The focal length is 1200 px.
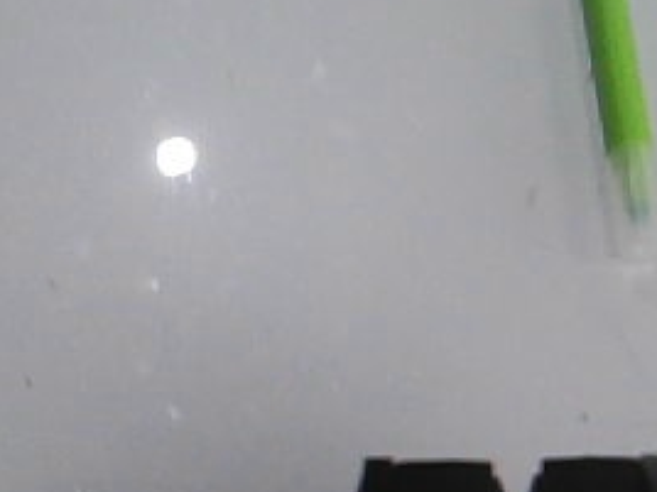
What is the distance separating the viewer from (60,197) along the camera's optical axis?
398mm

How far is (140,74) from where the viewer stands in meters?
0.418

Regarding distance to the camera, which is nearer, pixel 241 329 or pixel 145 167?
pixel 241 329

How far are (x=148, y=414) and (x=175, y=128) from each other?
0.099 m

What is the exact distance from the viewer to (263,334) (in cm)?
36.9

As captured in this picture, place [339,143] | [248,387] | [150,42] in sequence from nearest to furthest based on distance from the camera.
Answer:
[248,387]
[339,143]
[150,42]

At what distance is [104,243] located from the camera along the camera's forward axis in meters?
0.389

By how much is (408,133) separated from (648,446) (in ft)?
0.425

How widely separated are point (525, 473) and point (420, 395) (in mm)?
39

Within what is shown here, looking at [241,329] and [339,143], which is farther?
[339,143]

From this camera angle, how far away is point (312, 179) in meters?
0.393

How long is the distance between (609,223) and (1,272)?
0.188m

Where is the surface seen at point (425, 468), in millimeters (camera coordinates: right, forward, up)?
(9, 114, -21)

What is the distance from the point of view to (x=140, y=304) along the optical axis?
14.87 inches

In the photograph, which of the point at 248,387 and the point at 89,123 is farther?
the point at 89,123

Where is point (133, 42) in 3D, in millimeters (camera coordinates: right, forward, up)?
(-65, 425, 69)

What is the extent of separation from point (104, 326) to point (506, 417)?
0.123 m

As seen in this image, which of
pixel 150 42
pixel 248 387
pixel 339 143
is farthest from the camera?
pixel 150 42

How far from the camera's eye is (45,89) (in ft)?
1.372

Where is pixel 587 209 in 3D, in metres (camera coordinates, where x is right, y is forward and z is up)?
(0.082, 0.379, 0.012)

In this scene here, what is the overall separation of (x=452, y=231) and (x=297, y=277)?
0.050m

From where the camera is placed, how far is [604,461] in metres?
0.114

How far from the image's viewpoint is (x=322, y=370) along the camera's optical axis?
0.362m
